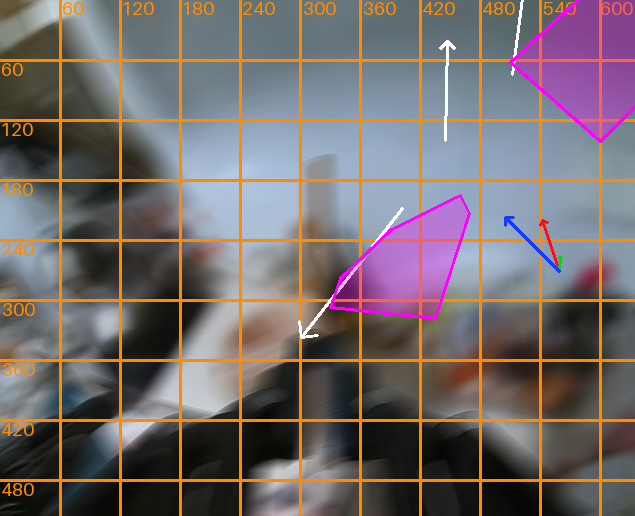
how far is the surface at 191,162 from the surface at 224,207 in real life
around 10.7 cm
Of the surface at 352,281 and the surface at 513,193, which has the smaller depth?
the surface at 513,193
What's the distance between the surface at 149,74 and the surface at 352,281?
around 48.4 cm
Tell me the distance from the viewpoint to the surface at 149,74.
around 33.1 cm
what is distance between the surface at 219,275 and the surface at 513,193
around 69.7 cm
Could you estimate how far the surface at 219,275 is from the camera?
around 75.4 cm
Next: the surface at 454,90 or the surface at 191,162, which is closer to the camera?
the surface at 454,90
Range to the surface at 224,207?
around 52.2 cm
